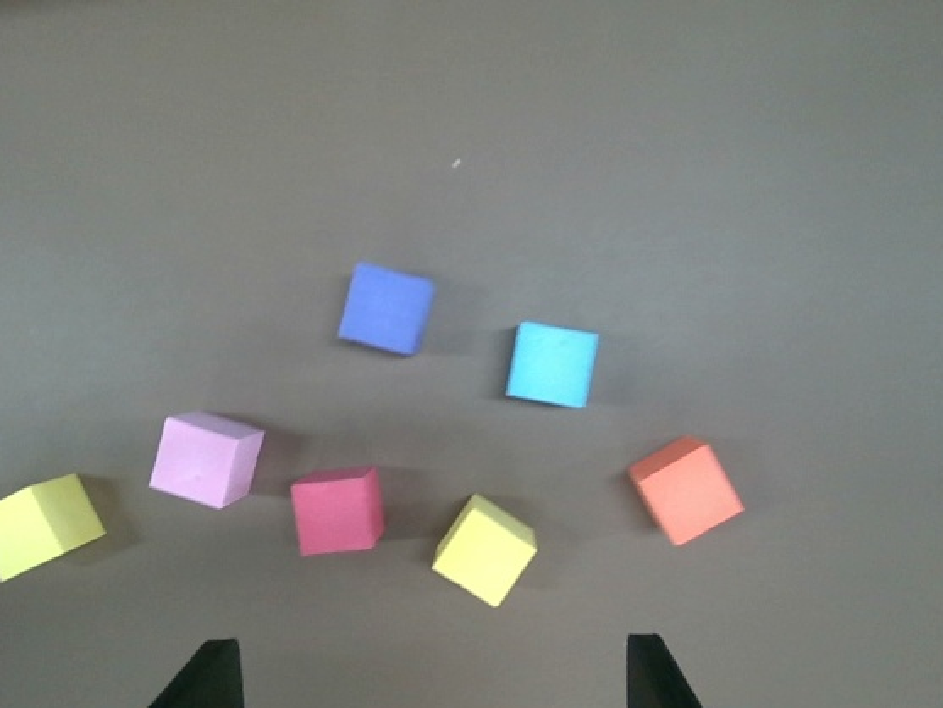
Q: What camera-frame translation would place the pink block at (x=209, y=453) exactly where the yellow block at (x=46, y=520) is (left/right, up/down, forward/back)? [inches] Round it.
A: 5 inches to the left, 2 inches down, 0 inches forward.
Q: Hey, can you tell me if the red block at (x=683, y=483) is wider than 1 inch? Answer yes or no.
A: Yes.
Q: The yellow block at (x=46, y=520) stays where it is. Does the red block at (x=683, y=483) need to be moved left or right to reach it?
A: Left.
